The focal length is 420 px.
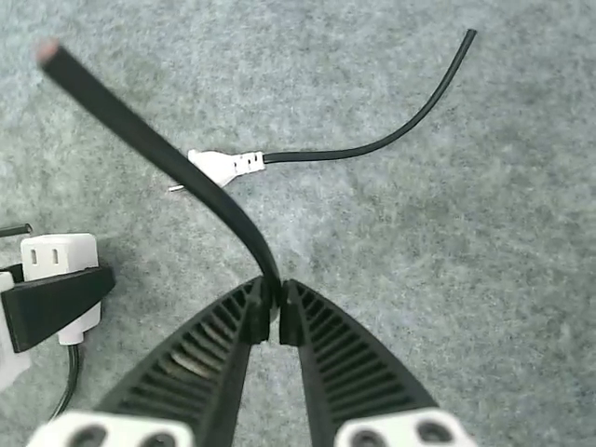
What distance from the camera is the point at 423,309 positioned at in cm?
20.4

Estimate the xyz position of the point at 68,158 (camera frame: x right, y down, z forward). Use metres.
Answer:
(-0.135, -0.037, 0.239)

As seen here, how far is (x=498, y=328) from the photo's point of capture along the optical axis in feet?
0.651

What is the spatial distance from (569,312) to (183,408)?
7.29 inches

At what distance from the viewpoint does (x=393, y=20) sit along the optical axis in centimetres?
22.5

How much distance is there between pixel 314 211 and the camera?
21.7 centimetres

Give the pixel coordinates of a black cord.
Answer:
[159, 150]

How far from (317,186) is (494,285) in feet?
0.323

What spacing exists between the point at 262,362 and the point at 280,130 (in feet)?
0.395

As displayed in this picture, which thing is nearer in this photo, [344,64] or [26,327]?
[26,327]

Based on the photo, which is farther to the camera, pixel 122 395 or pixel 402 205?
pixel 402 205

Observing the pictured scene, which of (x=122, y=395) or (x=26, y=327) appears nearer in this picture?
(x=122, y=395)

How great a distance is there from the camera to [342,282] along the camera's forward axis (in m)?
0.210

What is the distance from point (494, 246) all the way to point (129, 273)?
0.614 feet

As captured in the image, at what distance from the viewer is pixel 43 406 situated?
0.222 metres

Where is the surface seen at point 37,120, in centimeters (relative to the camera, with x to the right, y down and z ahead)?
(-15.7, -6.0, 24.5)

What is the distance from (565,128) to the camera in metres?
0.206

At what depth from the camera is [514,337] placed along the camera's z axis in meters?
0.197
